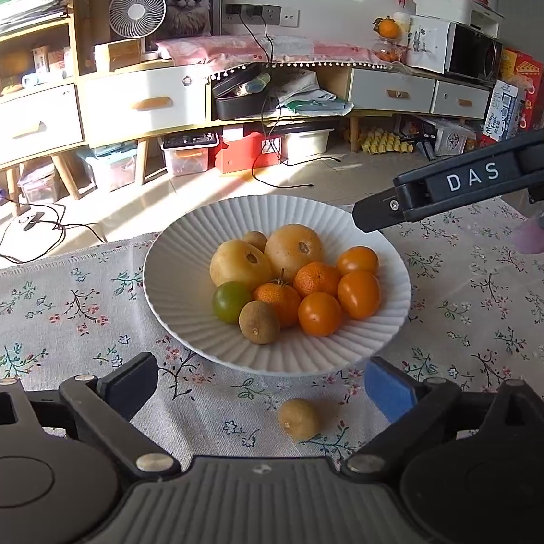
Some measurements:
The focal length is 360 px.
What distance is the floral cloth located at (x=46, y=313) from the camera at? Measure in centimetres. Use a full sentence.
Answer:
From where the picture was taken, the floral cloth located at (x=46, y=313) is about 26.3 cm away.
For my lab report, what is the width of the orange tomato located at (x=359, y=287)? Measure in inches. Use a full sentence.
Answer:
The orange tomato located at (x=359, y=287) has a width of 1.2 in.
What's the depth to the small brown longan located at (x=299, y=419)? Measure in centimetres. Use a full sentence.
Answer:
Along the camera's viewing axis, the small brown longan located at (x=299, y=419) is 19.7 cm out.
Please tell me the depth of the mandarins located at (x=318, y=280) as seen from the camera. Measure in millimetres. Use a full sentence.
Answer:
The mandarins located at (x=318, y=280) has a depth from the camera of 258 mm.
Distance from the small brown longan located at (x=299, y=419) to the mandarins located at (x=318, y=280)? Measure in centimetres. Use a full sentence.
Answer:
The mandarins located at (x=318, y=280) and the small brown longan located at (x=299, y=419) sit about 10.3 cm from each other.
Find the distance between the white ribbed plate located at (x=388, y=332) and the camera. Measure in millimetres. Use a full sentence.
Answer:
The white ribbed plate located at (x=388, y=332) has a depth from the camera of 225 mm.
